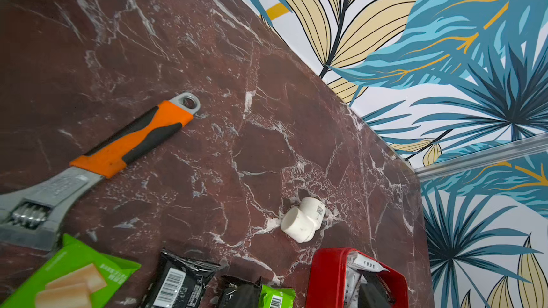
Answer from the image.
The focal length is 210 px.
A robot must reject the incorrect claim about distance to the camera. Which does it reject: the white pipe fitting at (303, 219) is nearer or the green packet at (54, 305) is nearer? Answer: The white pipe fitting is nearer.
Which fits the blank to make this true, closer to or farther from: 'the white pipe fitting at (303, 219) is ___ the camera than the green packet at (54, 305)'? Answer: Farther from.
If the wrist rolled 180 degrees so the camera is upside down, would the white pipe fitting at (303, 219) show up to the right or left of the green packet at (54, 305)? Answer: Left.
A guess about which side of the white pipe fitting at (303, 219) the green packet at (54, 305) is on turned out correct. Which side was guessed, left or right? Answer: Left.
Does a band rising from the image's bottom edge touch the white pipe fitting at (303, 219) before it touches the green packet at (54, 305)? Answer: No.
